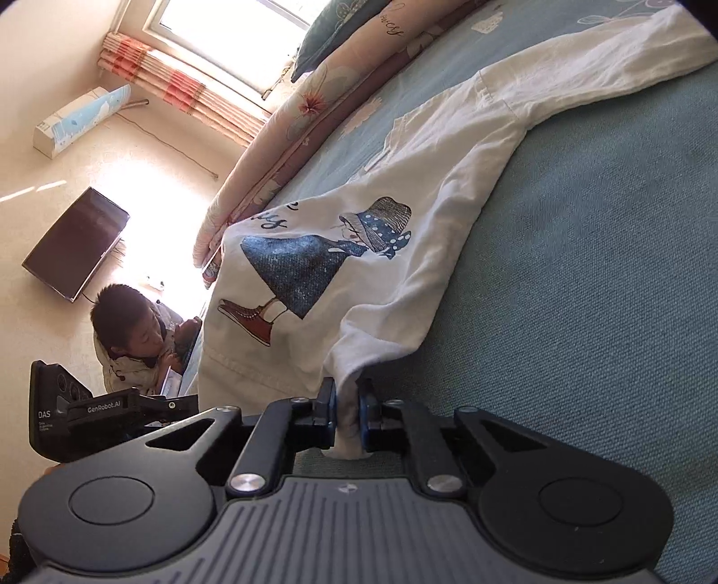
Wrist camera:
1. Looking at this photo, what's the depth of the spot at pixel (451,239) (m)? No need to be exact.
0.19 meters
2. Which is further into the scene, the spot at pixel (478,148) or the person seen at (134,341)?
the person seen at (134,341)
3. depth of the dark screen seen at (76,242)
Answer in m. No need to be exact.
1.46 meters
4. From the rolled quilt seen at (313,112), how far is the dark screen seen at (76,242) (m)? No need to be exact.
1.64 meters
5. Quick one: depth of the rolled quilt seen at (313,112) (m)? No need to be exact.
0.84 meters
